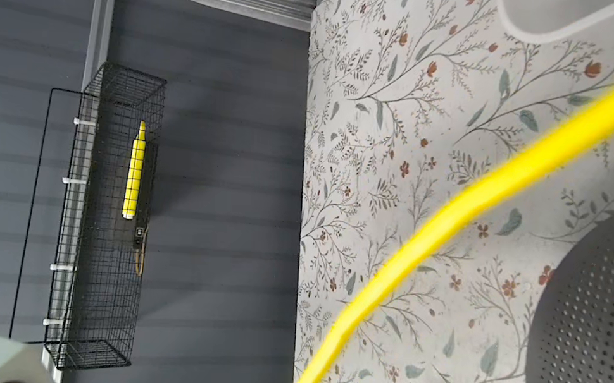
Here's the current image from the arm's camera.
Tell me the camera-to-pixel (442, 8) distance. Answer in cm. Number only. 46.2
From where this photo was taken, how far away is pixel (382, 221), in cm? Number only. 52.5
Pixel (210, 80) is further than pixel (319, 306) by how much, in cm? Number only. 10.6
